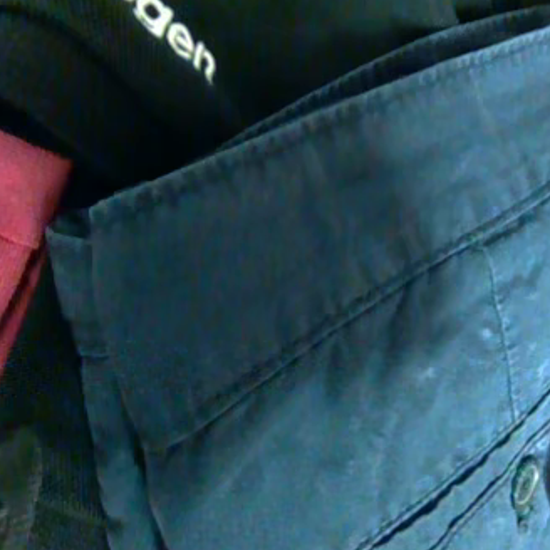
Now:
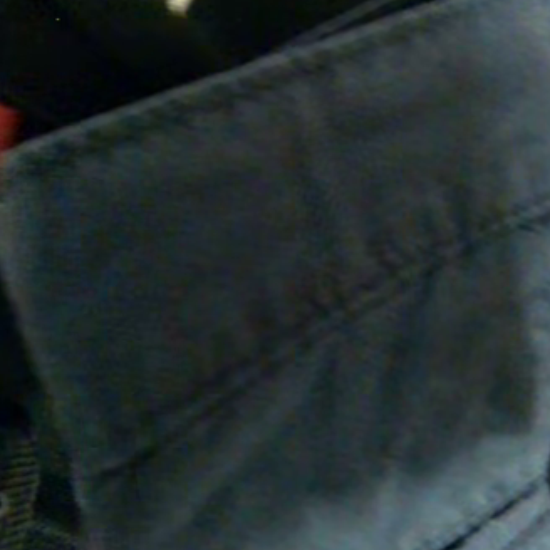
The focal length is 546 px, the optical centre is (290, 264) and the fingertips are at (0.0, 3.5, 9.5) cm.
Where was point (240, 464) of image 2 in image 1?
[267, 442]
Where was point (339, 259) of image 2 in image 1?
[339, 279]
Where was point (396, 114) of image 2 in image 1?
[377, 165]
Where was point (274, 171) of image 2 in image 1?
[292, 213]
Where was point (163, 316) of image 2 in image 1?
[213, 326]
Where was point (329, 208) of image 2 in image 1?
[331, 240]
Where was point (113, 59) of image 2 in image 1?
[157, 120]
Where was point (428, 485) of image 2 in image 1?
[409, 458]
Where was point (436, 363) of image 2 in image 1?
[413, 357]
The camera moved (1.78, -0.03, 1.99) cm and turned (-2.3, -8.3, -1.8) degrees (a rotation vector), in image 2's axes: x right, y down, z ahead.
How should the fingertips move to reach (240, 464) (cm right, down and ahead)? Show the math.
In image 1: (267, 442)
Lens distortion: small
Corrected for the turn = (267, 442) rotated by (2.3, 8.3, 1.8) degrees = (341, 419)
Parallax in x = 341 - 240 = 101 px
Pixels from centre = 341 - 290 = 51 px
Depth = (focal length * move right - pixels from centre * move ahead) / parallax = (546 * 1.78 - 51 * 1.99) / 101 = (971.88 - 101.49) / 101 = 870.39 / 101 = 8.6 cm
Right of the camera = (x - centre x) * depth / focal length = (240 - 290) * 8.6 / 546 = -0.8 cm
Down from the camera = (y - centre y) * depth / focal length = (464 - 264) * 8.6 / 546 = 3.2 cm
Offset = (right, down, depth) - fingertips = (-0.8, 3.2, 8.6) - (0.0, 3.5, 9.5) = (-0.8, -0.3, -0.9) cm
Is that point where the fingertips would close? yes
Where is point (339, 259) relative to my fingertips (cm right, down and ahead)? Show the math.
In image 1: (339, 279)
Lens distortion: small
Corrected for the turn = (339, 279) rotated by (2.3, 8.3, 1.8) degrees = (420, 260)
Parallax in x = 420 - 339 = 81 px
Pixels from centre = 420 - 290 = 130 px
Depth = (focal length * move right - pixels from centre * move ahead) / parallax = (546 * 1.78 - 130 * 1.99) / 81 = (971.88 - 258.7) / 81 = 713.18 / 81 = 8.8 cm
Right of the camera = (x - centre x) * depth / focal length = (339 - 290) * 8.8 / 546 = 0.8 cm
Down from the camera = (y - centre y) * depth / focal length = (259 - 264) * 8.8 / 546 = -0.1 cm
Offset = (right, down, depth) - fingertips = (0.8, -0.1, 8.8) - (0.0, 3.5, 9.5) = (0.8, -3.6, -0.7) cm
Is that point where the fingertips would close? no
